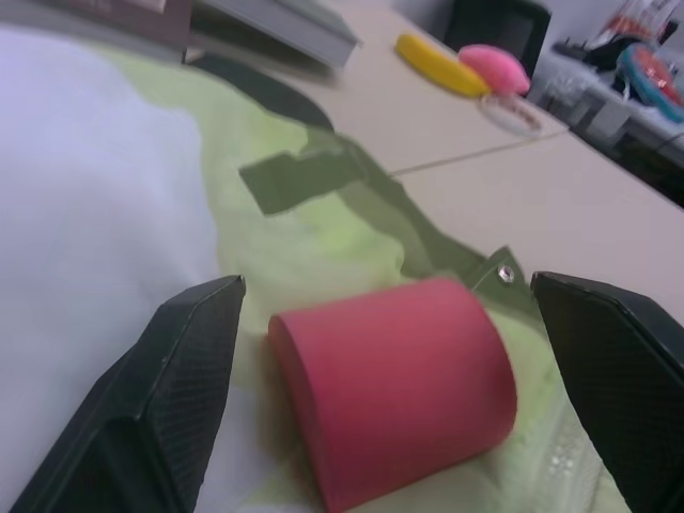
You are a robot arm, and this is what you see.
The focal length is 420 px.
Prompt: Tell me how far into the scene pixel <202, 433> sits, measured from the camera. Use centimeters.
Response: 6.9

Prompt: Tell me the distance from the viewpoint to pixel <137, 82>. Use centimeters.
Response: 12.8

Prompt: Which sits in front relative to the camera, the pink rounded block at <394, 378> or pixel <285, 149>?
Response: pink rounded block at <394, 378>

